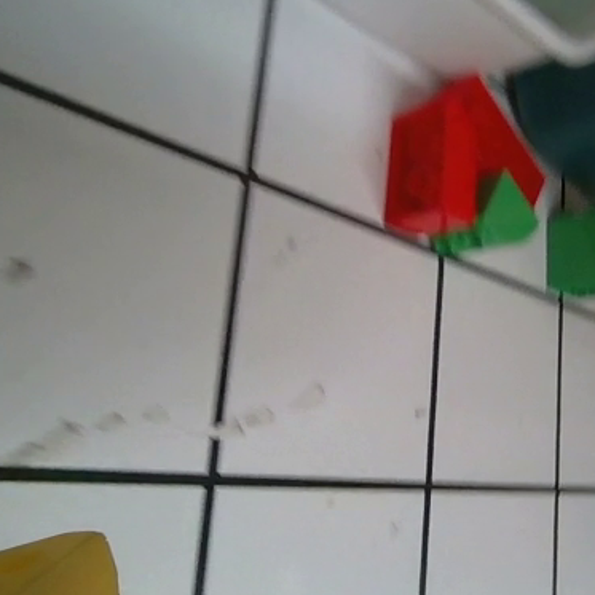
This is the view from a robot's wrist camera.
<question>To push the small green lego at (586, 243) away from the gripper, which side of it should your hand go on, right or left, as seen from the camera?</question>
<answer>Left</answer>
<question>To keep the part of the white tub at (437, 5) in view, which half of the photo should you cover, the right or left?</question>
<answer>Left</answer>
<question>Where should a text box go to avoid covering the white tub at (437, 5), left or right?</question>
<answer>Left</answer>
